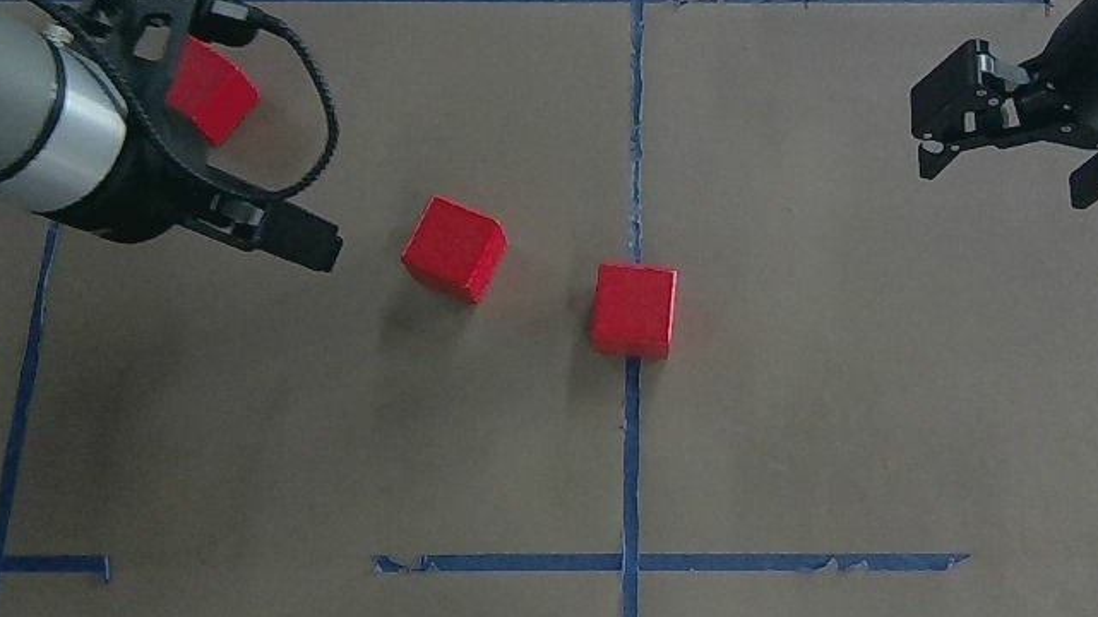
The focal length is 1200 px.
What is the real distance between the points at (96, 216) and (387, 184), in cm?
28.8
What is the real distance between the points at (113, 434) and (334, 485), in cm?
15.2
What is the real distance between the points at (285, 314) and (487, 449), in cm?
16.8
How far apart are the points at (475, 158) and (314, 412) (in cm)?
20.3
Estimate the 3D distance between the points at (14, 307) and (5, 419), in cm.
7.5
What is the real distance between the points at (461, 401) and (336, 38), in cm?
28.5
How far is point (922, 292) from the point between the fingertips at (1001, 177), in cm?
17.3
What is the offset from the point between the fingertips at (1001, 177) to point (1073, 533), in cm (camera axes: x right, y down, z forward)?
7.3, 23.1, 9.7
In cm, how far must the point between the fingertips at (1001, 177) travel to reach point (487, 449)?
37.1
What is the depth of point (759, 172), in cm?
85.2
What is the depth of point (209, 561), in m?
0.756
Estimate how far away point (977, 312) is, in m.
0.817
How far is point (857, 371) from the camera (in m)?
0.798
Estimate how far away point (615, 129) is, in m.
0.860
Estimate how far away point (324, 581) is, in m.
0.751
